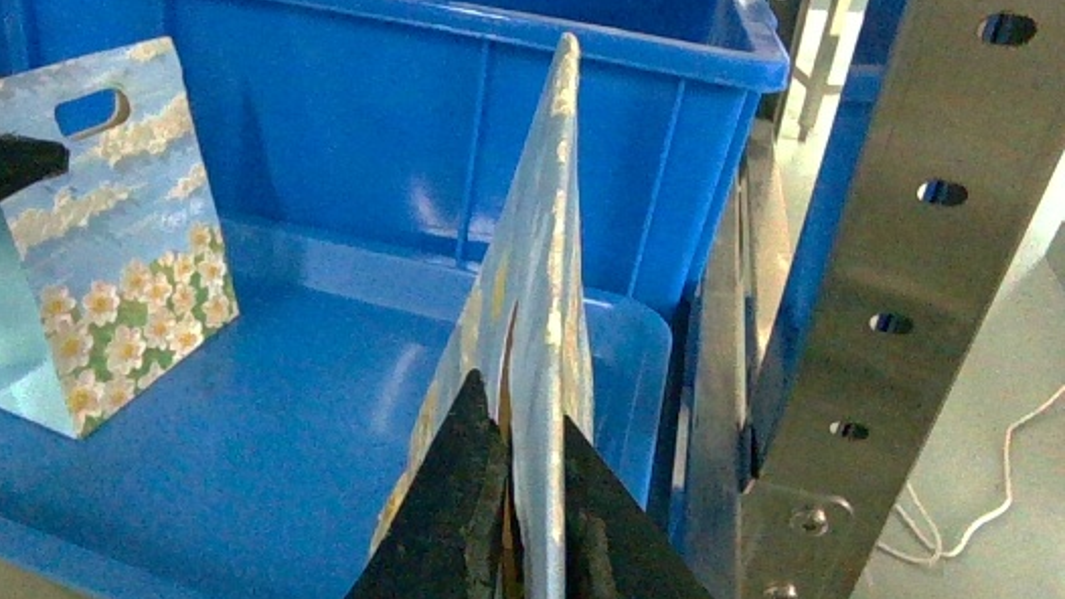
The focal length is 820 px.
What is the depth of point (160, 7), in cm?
46.0
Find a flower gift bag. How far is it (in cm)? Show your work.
Location: (102, 239)
Edge pixels: (54, 64), (121, 407)
Apparent size = √((121 − 54)² + (407 − 64)²) = 349 px
Actual size ≈ 15.7 cm
Depth = focal length × actual size ÷ apparent size = 820 × 15.7 ÷ 349 = 36.9 cm
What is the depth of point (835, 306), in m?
0.26
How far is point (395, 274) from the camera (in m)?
0.47
